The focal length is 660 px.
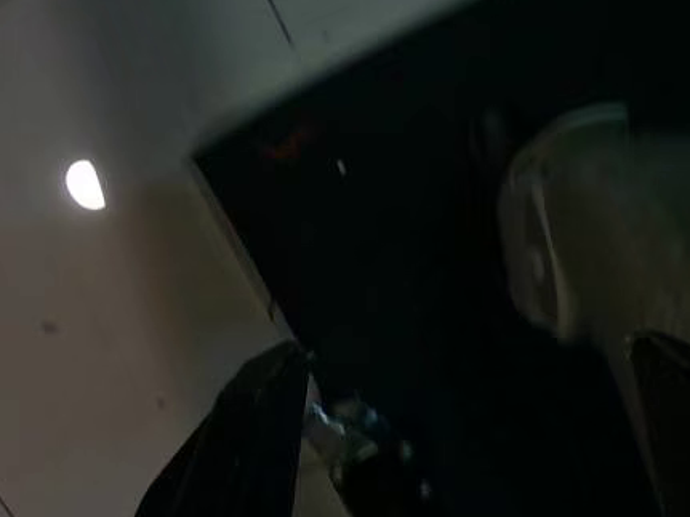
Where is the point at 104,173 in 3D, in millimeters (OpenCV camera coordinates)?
(-249, -88, 710)

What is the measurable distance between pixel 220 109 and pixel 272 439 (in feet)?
2.014

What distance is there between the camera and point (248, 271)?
0.709 m

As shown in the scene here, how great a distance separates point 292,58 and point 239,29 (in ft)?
0.190

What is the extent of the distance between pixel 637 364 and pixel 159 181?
648 millimetres

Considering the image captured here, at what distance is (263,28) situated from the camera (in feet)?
2.112

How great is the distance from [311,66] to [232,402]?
591 millimetres

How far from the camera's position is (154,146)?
691 millimetres

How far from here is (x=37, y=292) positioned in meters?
0.767

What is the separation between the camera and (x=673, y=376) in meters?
0.093

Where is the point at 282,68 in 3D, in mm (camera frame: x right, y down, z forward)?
(-59, -187, 650)

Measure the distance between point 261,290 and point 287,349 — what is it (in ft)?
2.010

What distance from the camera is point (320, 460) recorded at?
75.5cm

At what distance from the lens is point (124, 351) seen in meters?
0.771

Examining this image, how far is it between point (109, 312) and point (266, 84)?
0.316 m

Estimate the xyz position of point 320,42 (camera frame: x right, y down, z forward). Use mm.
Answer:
(-22, -210, 639)

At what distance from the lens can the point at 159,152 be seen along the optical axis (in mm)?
691

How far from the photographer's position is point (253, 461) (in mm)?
83
